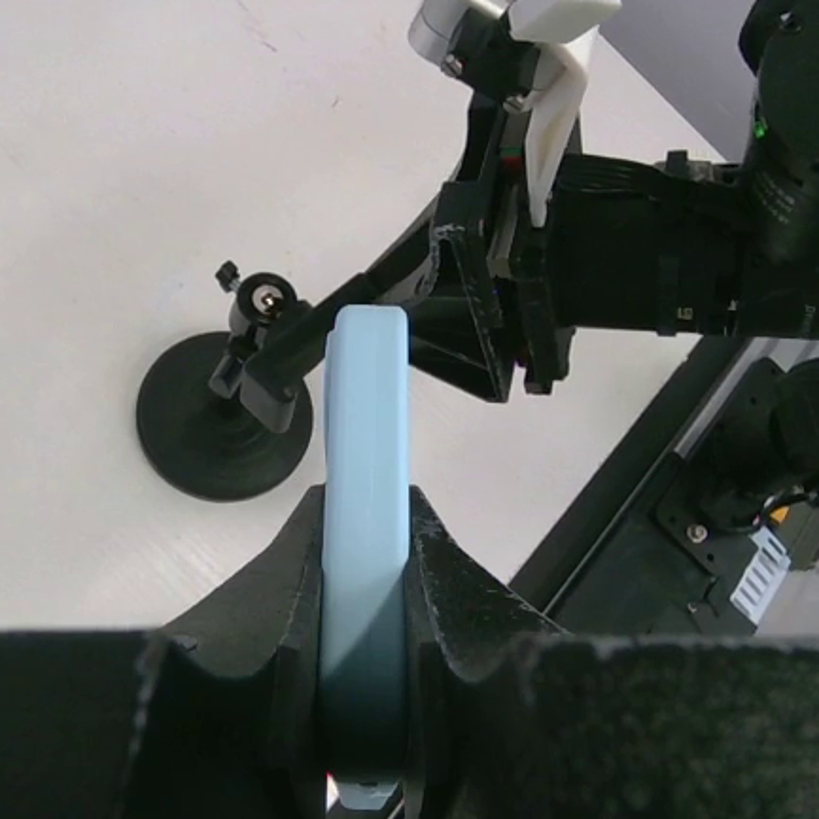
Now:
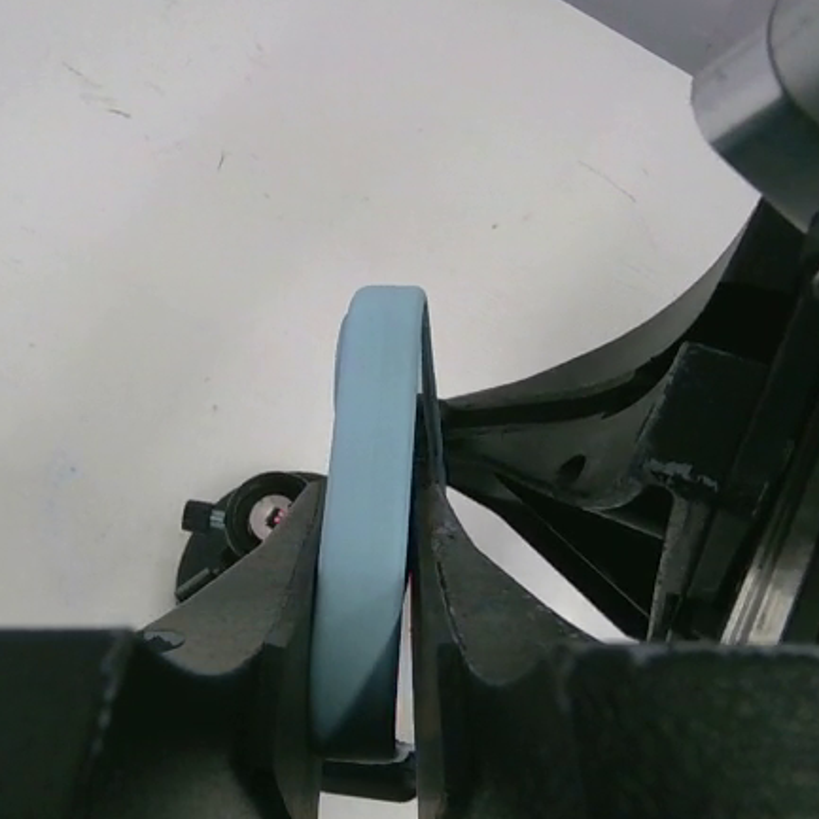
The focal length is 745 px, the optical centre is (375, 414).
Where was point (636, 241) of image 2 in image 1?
hidden
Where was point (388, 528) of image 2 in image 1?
moved
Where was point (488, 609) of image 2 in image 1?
on the gripper
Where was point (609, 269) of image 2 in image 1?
hidden
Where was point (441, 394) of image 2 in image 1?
hidden
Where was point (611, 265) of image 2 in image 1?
hidden
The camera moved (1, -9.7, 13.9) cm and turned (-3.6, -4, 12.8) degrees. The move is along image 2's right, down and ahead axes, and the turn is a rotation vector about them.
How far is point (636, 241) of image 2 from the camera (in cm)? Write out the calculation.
Same point in image 1: hidden, so can't triangulate
Depth by eye ≈ 45.0 cm
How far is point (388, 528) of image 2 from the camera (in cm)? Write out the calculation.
Same point in image 1: it moved, so can't triangulate
Depth by eye ≈ 10.5 cm
